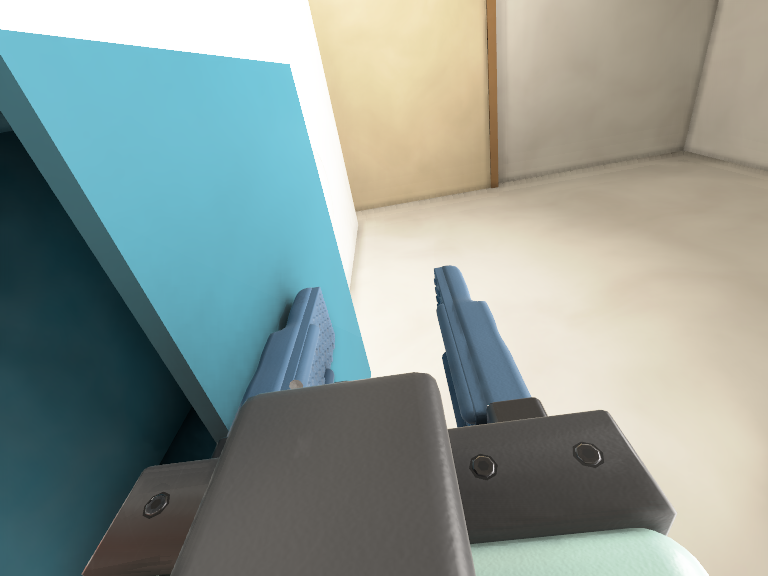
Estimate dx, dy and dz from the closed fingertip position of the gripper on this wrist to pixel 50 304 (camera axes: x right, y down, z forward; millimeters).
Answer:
(-211, 3, 71)

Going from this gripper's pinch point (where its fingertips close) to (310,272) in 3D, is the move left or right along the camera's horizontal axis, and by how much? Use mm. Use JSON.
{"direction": "left", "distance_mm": 39}

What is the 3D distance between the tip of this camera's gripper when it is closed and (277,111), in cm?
11.1

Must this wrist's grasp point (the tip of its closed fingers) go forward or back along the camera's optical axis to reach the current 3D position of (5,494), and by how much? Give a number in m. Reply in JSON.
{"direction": "forward", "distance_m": 0.031}

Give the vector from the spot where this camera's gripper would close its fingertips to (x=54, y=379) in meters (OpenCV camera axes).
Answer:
(-0.204, 0.050, 0.066)

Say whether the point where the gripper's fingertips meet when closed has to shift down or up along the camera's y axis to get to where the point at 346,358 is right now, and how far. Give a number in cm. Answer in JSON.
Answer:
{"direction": "down", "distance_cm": 4.2}

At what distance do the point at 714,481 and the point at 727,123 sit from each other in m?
1.967

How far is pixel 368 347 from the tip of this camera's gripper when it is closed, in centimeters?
90.4

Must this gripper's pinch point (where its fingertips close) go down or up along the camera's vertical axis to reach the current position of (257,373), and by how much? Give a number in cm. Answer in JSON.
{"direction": "down", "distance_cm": 1.9}

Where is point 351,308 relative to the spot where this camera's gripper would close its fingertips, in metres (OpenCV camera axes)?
(-0.026, 0.010, 0.143)

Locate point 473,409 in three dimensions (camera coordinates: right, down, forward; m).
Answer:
(0.021, 0.029, 0.086)

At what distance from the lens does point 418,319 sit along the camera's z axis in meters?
1.119

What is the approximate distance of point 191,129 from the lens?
98mm

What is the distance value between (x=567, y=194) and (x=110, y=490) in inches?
77.97

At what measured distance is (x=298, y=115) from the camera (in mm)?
223

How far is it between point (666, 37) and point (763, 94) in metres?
0.512

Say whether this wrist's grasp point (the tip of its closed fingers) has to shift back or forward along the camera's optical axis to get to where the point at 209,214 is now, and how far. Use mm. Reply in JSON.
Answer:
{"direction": "back", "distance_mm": 57}

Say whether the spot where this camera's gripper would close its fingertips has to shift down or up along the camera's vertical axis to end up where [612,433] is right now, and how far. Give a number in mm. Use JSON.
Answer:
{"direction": "down", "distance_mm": 19}

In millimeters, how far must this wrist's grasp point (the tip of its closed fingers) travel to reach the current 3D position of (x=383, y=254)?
1416

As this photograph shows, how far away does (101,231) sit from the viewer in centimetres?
6.5
